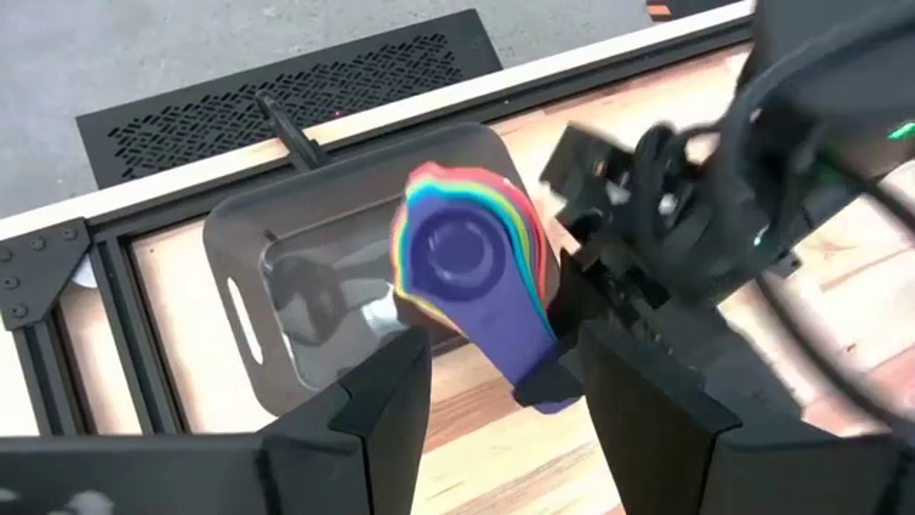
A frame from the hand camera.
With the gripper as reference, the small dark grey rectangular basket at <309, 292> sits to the left.
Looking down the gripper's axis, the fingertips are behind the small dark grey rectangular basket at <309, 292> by 0.20 meters.
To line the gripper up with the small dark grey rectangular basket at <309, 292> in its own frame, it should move 0.12 meters left and 0.08 meters down.
